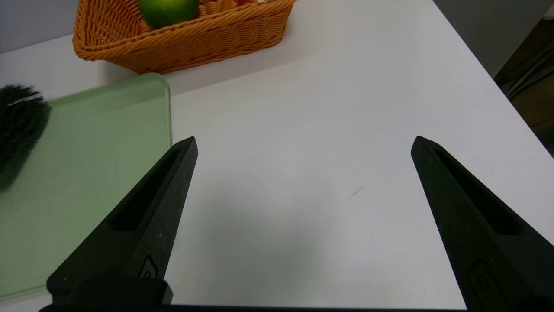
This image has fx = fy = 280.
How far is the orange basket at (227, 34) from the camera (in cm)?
35.8
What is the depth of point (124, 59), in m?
0.358
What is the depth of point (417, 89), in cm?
34.5
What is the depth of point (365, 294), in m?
0.256
